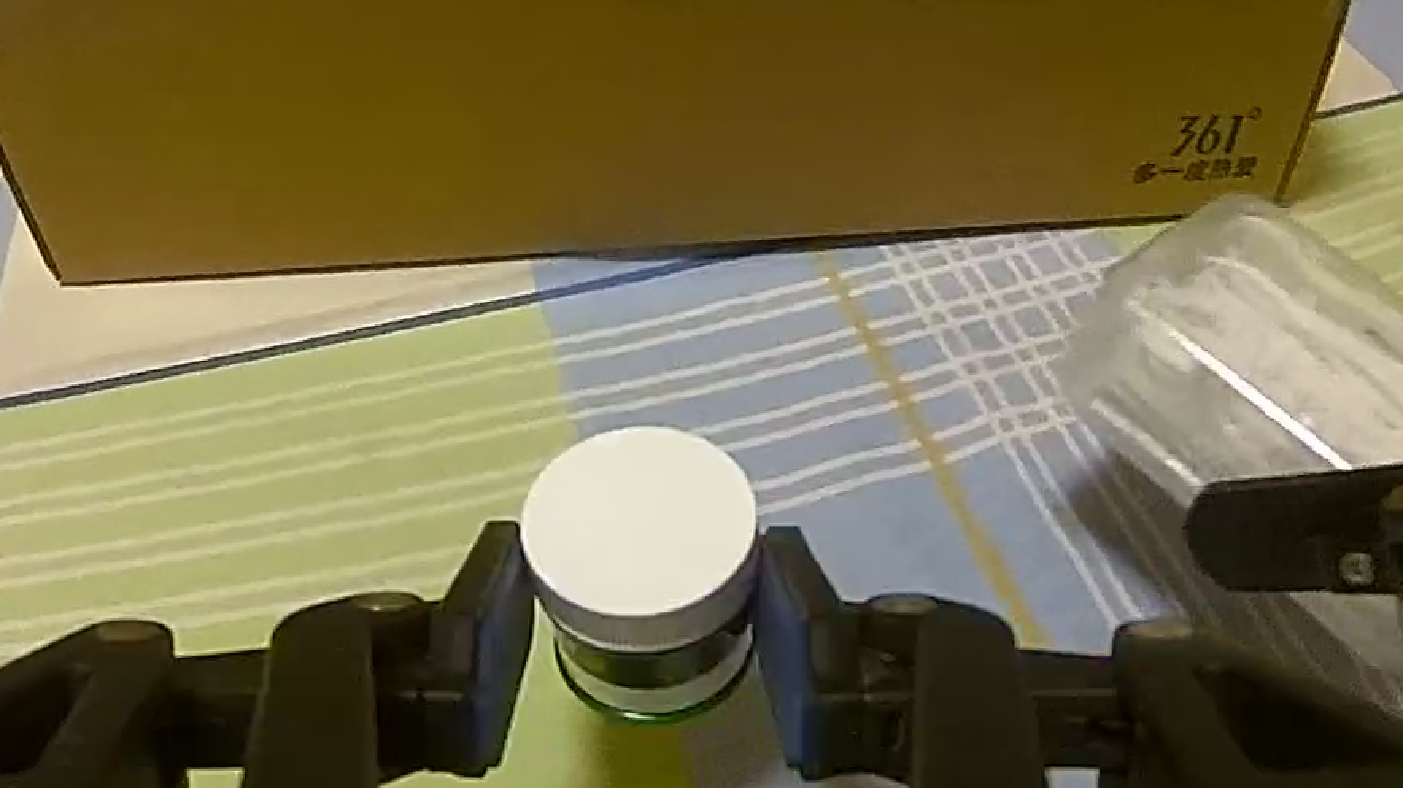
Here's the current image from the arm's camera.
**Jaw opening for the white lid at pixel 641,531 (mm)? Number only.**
29

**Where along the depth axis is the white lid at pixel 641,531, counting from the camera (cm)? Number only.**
14.4

